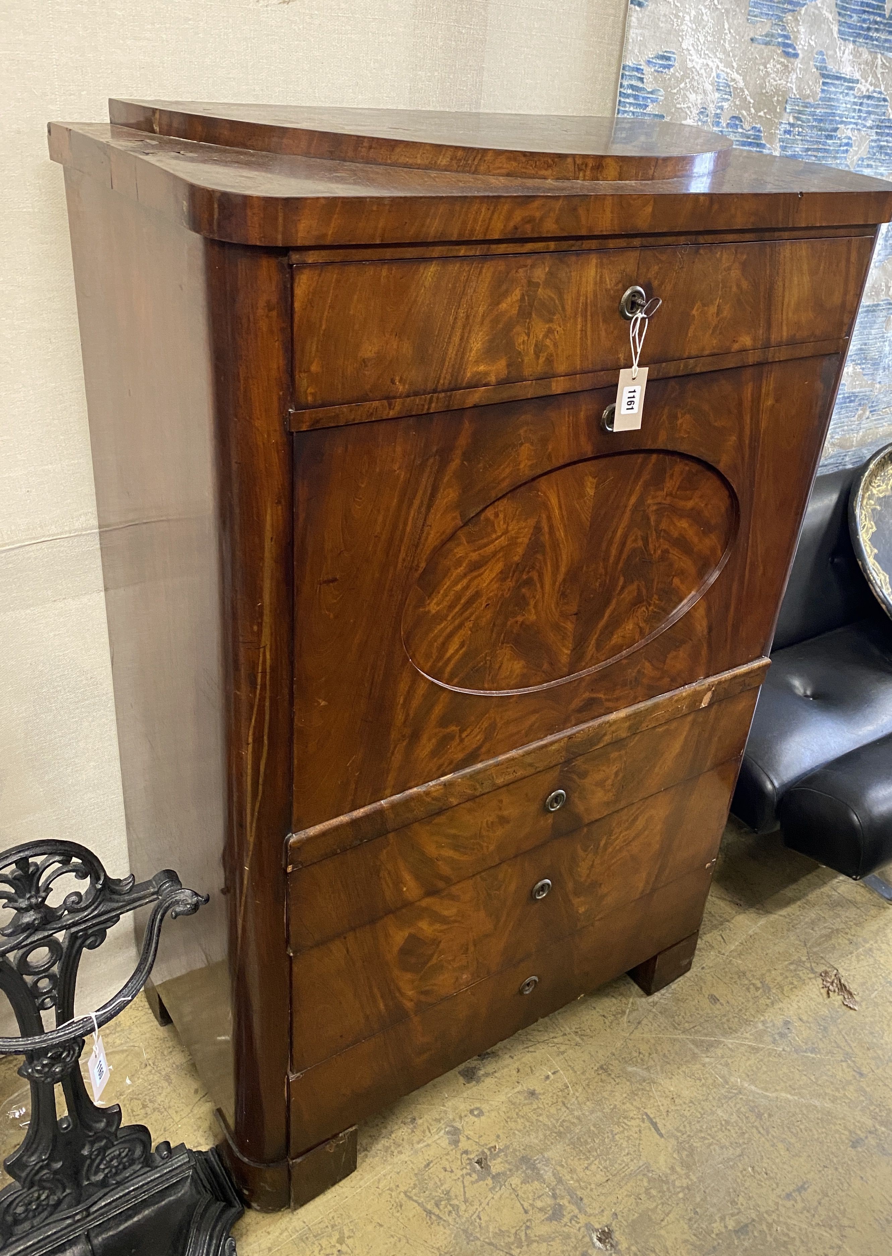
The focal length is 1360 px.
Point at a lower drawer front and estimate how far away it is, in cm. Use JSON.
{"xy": [507, 820], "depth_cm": 199.2}
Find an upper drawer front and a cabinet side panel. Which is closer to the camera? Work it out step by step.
Upper drawer front: pixel (555, 312), depth: about 159.3 cm
Cabinet side panel: pixel (164, 575), depth: about 177.7 cm
Depths: 159.3 < 177.7
Closer to the camera: upper drawer front
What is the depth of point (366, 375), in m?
1.497
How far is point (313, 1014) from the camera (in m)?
1.922
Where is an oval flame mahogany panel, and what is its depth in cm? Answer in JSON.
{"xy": [569, 572], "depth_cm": 183.9}
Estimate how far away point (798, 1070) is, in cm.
248.0
